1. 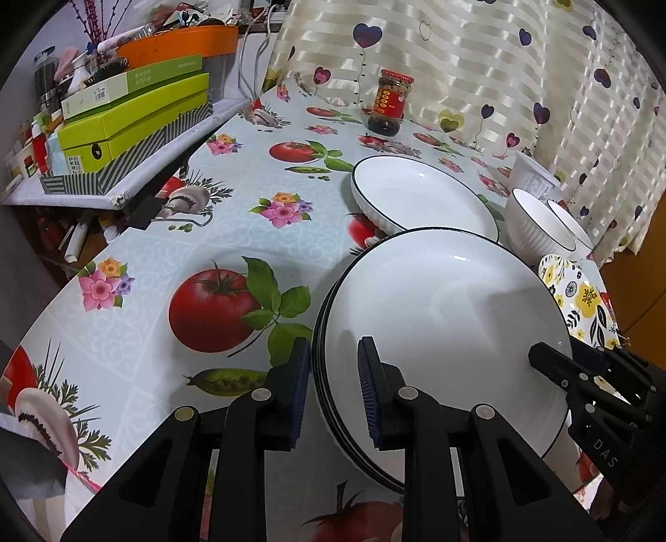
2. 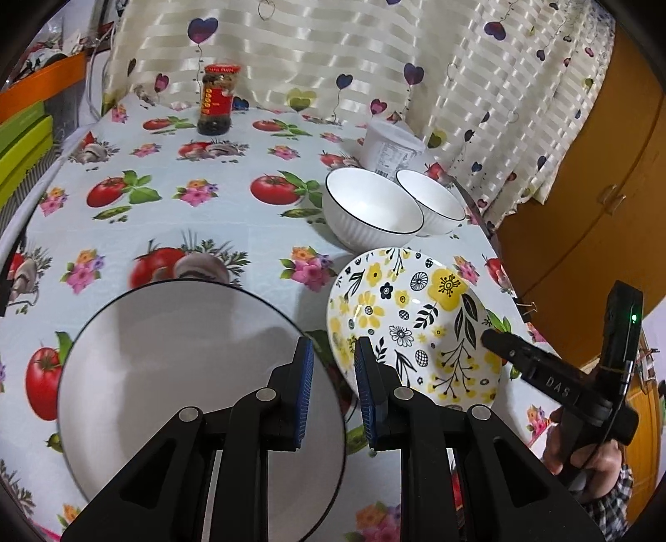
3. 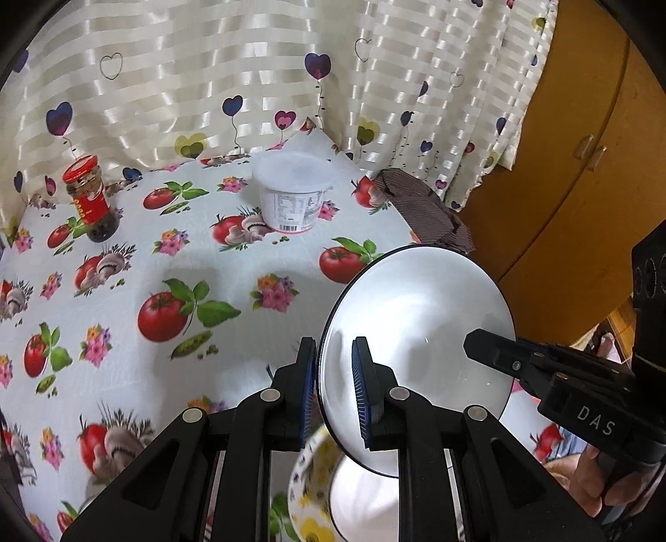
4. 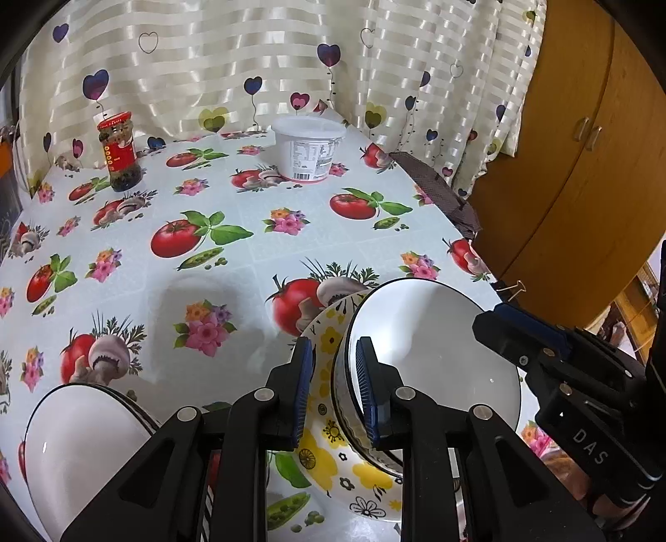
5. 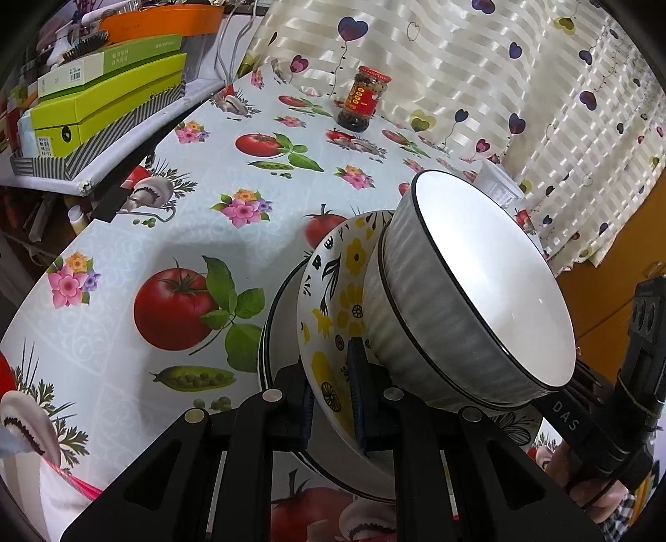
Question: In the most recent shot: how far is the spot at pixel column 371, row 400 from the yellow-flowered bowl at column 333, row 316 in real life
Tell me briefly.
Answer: Best guess: 2.1 inches.

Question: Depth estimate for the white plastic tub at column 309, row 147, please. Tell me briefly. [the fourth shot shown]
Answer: About 13.1 inches.

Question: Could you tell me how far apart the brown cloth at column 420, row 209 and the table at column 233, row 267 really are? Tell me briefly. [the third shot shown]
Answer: Close to 21.6 inches.

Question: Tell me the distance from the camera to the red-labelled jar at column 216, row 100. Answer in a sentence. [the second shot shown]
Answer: That's 12.8 inches.

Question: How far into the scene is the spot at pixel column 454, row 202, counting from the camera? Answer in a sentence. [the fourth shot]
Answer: It's roughly 25.6 inches from the lens.

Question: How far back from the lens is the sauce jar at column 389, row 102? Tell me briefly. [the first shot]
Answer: Roughly 15.3 inches.

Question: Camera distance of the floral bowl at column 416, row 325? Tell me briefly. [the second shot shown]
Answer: Around 9.7 inches.

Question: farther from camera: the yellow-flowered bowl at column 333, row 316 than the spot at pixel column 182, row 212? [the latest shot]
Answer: no

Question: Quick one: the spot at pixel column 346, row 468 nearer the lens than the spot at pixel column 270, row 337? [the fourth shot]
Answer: yes

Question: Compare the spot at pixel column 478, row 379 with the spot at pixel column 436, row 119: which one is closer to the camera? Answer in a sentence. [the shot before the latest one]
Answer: The spot at pixel column 478, row 379 sits closer.

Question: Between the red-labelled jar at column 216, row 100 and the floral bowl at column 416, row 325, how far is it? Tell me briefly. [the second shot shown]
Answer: roughly 18.1 inches

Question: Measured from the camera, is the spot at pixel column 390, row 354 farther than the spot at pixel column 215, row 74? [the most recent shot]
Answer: no

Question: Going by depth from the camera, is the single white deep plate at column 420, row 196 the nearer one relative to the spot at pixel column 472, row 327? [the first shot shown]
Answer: no

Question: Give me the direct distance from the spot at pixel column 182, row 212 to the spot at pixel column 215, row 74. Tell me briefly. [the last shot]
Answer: About 21.9 inches, straight-line.

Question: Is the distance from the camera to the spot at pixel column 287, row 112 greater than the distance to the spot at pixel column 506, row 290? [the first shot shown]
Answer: yes

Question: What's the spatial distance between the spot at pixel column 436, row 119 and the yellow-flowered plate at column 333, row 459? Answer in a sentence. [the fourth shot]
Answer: My estimate is 36.3 inches.

